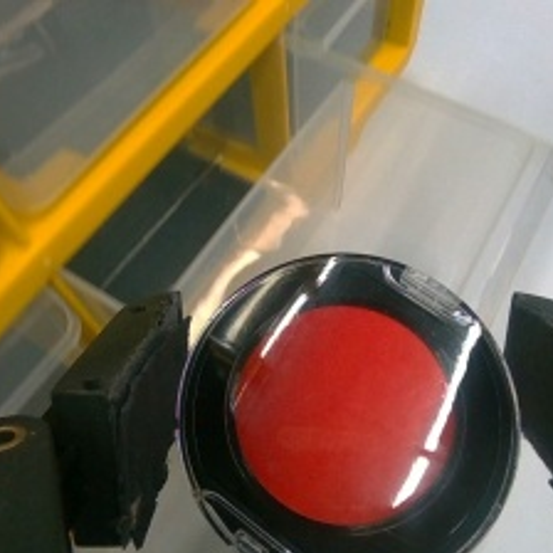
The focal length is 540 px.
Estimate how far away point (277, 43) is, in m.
0.191
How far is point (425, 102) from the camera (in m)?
0.183
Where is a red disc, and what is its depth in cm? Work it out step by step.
Pixel: (344, 401)
Opposite edges: (267, 338), (423, 493)
Apparent size = √((423 - 267)² + (493 - 338)²) = 220 px
True size ≈ 3.3 cm
Depth = focal length · true size / apparent size = 540 · 3.3 / 220 = 8.1 cm
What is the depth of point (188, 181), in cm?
26.6
